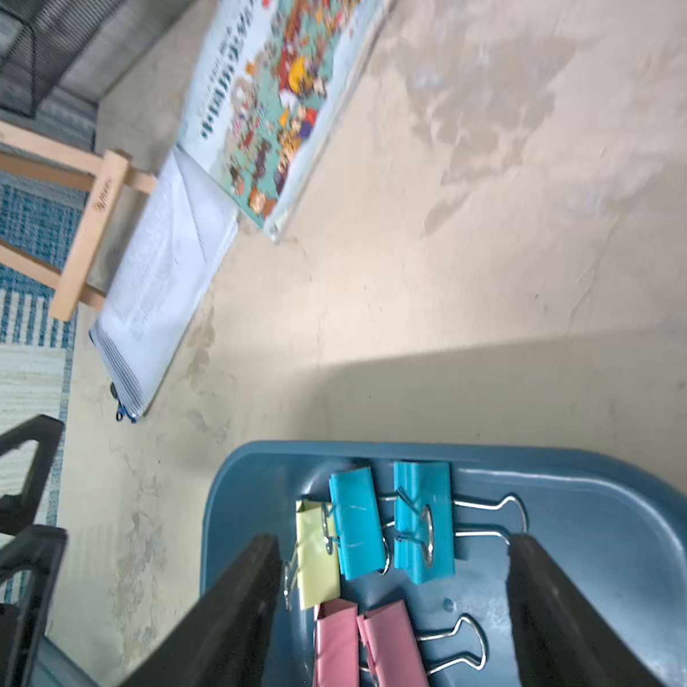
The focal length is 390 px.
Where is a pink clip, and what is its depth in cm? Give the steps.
Pixel: (385, 626)
Opposite edges: (368, 656), (416, 642)
Size in pixels = √((416 - 368)² + (656 - 642)²) = 50 px
Physical size ≈ 2.6 cm
Depth = focal length · physical size / size in pixels = 390 · 2.6 / 50 = 20.3 cm
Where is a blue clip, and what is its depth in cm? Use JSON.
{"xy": [362, 556], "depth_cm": 21.2}
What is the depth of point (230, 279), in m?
0.352
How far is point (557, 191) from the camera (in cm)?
19.7
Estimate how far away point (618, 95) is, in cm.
18.6
